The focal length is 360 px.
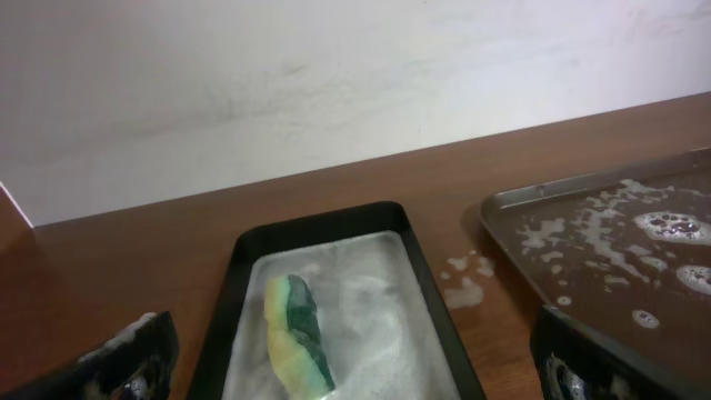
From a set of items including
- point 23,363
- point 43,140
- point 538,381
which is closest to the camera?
point 538,381

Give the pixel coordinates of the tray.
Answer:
(507, 211)

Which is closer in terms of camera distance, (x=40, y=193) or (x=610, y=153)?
(x=610, y=153)

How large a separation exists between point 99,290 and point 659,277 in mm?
582

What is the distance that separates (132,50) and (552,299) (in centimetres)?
61.4

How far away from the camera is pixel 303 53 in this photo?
54.2 cm

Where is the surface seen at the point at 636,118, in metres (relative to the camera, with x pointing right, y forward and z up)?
(0.461, 0.589, 0.136)

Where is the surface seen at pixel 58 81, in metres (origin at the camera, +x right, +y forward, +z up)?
(-0.441, 0.527, 0.176)

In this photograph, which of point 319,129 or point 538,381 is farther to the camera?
point 319,129

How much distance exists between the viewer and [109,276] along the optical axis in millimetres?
451

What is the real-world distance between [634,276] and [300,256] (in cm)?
32.2

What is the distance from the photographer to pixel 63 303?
1.369 ft

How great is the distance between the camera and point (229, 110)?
57.0 cm

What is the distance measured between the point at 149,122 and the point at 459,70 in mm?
499

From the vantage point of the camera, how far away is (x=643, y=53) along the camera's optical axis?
23.28 inches

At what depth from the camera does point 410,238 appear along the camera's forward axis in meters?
0.377

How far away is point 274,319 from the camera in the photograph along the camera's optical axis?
0.899 feet

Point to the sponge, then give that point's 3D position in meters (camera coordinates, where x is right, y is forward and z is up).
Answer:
(298,333), at (-0.043, 0.267, -0.099)

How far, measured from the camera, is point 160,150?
588 millimetres
